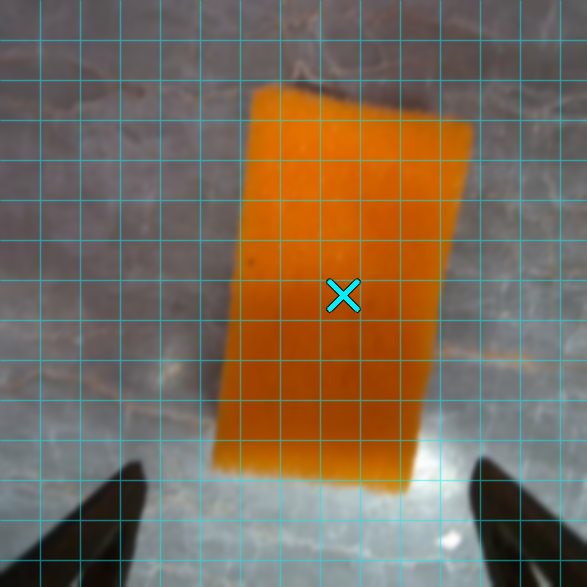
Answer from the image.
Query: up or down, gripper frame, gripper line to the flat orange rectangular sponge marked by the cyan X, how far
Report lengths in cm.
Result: Up: 4.0 cm.
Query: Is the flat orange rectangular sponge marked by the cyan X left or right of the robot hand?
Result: Right.
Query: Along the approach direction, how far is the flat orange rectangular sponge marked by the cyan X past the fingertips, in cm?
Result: Approx. 3.0 cm.
